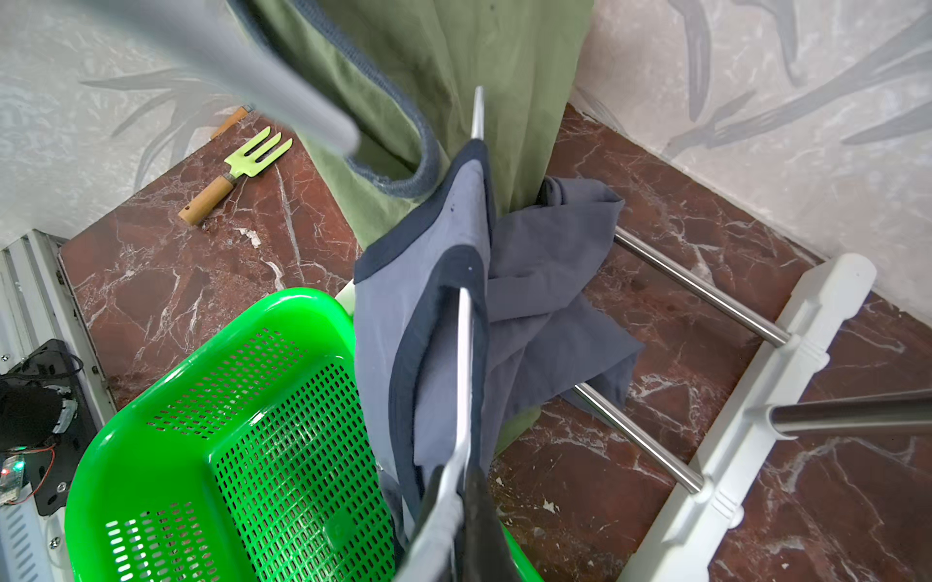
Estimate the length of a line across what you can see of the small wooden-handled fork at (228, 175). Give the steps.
Physical size ≈ 18.6 cm
Edges: (180, 216), (280, 134)
Size in pixels = √((280 − 180)² + (216 − 134)²) = 129 px
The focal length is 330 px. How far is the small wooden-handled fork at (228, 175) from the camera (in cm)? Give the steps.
Distance from the camera = focal length × physical size / size in pixels = 330 × 18.6 / 129 = 47.6 cm
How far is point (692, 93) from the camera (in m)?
0.389
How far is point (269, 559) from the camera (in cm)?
31.6
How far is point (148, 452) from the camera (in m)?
0.307
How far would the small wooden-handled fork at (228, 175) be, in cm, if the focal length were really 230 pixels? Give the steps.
Distance from the camera = focal length × physical size / size in pixels = 230 × 18.6 / 129 = 33.2 cm
